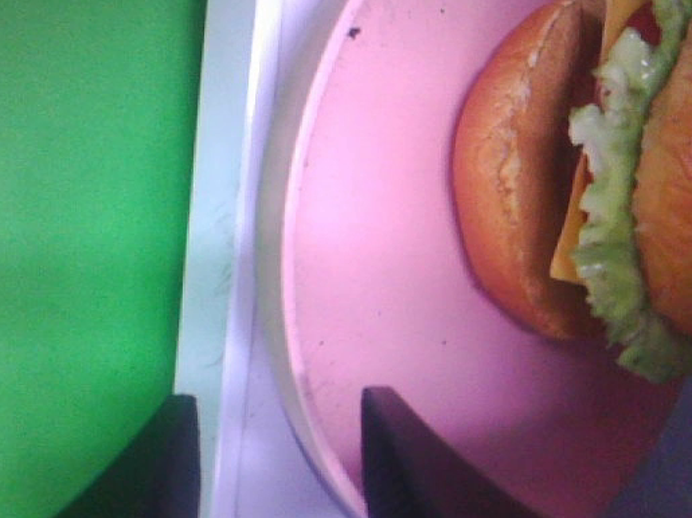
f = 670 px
To reach the pink plate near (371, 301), the hand has to go right.
The remaining forward travel before the fingers are even with the pink plate is 8cm.
